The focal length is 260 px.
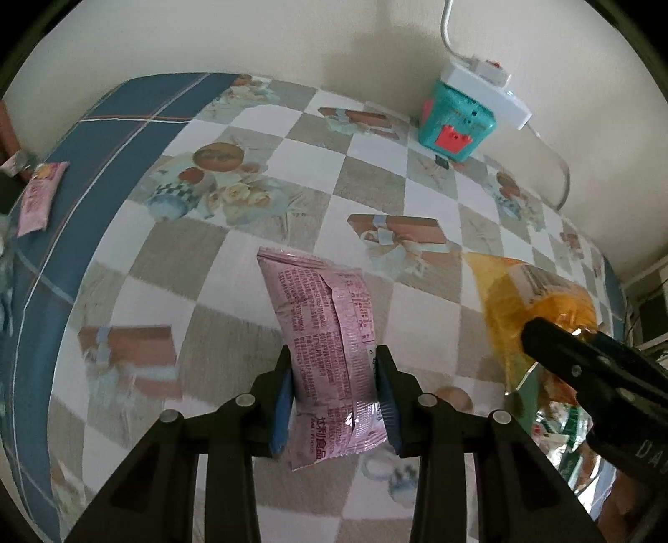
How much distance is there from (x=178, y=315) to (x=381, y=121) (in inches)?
12.25

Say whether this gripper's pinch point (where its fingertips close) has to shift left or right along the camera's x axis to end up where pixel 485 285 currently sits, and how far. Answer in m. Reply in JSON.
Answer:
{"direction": "right", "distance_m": 0.075}

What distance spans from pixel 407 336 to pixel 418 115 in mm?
310

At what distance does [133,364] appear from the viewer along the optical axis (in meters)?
0.129

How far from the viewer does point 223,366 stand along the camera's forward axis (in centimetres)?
14.6

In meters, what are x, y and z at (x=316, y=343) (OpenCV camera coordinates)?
(-0.007, 0.023, 0.103)

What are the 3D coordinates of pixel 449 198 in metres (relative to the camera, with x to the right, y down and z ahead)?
(0.127, -0.098, 0.248)

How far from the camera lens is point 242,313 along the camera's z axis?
0.526 ft

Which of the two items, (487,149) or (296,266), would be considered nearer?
(296,266)

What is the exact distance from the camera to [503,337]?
102 mm

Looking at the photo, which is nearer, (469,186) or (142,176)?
(142,176)

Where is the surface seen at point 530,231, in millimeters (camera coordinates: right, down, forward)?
(275, -79, 275)

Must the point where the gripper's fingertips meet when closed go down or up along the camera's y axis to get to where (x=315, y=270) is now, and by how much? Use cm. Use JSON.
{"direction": "up", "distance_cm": 4.2}

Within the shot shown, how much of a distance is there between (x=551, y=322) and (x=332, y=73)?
370mm

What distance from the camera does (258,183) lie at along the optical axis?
0.199 metres

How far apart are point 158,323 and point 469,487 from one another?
0.276 meters

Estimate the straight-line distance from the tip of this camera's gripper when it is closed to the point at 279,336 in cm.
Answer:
4.6

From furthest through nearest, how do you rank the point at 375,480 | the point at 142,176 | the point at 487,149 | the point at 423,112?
the point at 487,149
the point at 423,112
the point at 142,176
the point at 375,480

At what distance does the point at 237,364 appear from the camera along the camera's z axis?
149 millimetres

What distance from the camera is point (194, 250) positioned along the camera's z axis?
0.166 meters

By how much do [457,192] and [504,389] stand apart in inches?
8.49

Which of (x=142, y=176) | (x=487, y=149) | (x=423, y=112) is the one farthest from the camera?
(x=487, y=149)

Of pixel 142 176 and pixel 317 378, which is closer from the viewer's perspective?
pixel 317 378

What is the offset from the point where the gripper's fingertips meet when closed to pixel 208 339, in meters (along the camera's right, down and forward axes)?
(-0.080, -0.001, 0.019)

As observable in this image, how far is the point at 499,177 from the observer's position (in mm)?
302

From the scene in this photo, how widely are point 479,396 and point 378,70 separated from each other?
1.278ft

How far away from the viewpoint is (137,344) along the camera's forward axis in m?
0.134
